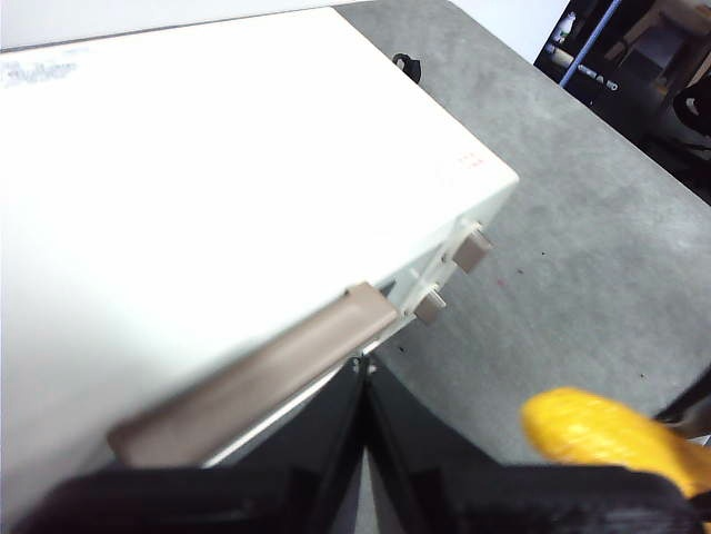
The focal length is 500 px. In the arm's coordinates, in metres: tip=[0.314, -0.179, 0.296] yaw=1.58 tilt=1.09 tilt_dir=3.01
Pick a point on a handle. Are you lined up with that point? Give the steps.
Handle: pixel (256, 378)
Spot straight below the gripper: (310, 492)
Error right in the picture ≈ -0.026 m
Error up in the picture ≈ 0.044 m
Picture right, in the arm's axes = (cos(yaw), sin(yaw)) = (cos(1.58), sin(1.58)) = (-0.009, 1.000)
Picture up, in the arm's axes = (-sin(yaw), cos(yaw)) = (-1.000, -0.009)
Move = error right * picture right + error up * picture up = -0.026 * (-0.009, 1.000) + 0.044 * (-1.000, -0.009) = (-0.044, -0.026) m
Target = tip + move = (0.314, -0.179) + (-0.044, -0.026) = (0.270, -0.205) m
Length of the move = sqrt((-0.044)^2 + (-0.026)^2) = 0.051 m
Lined up (within 0.02 m)? 0.051 >= 0.02, so no
